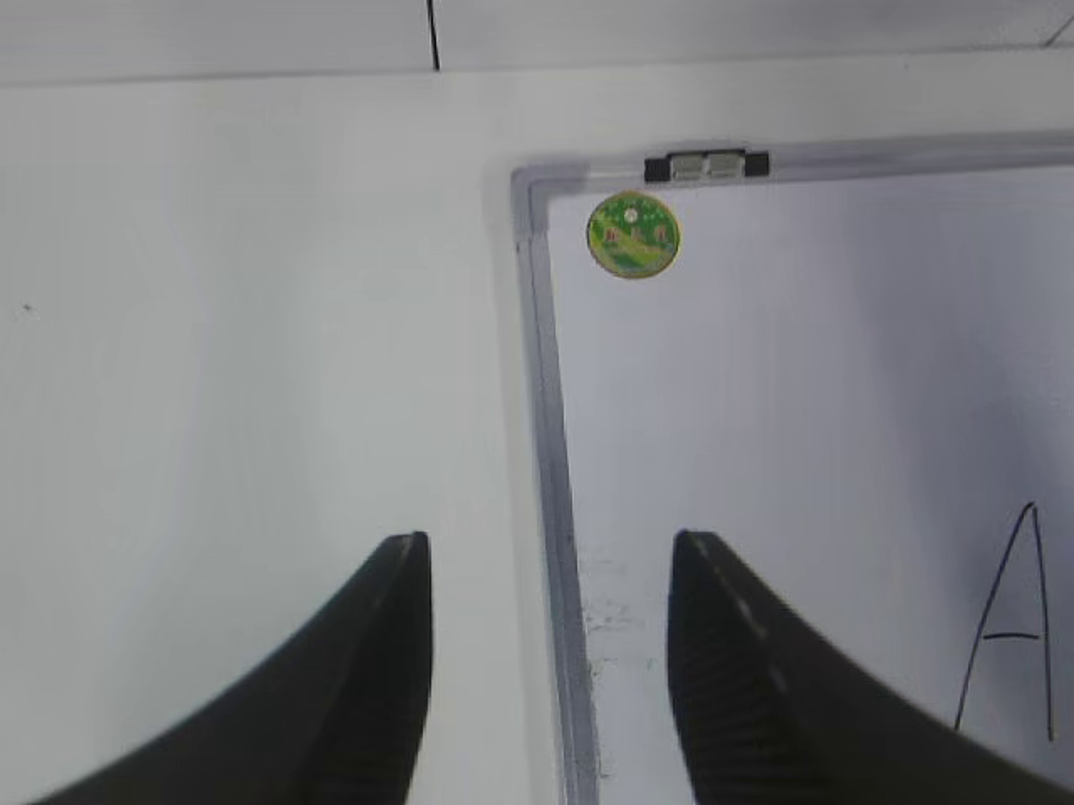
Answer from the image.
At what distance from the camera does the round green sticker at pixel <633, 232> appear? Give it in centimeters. 47.7cm
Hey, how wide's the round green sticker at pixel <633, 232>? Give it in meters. 0.054m
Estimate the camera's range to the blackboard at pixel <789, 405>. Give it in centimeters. 45.6cm
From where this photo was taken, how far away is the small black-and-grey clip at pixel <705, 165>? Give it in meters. 0.487m
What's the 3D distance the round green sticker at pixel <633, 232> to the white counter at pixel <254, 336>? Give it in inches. 8.7in
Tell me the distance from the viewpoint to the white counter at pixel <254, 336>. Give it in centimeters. 45.9cm
